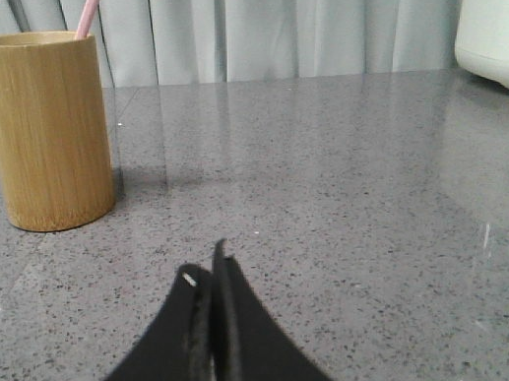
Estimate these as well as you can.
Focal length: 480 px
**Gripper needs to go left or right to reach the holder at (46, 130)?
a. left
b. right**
a

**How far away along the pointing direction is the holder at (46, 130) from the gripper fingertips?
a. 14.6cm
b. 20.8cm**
b

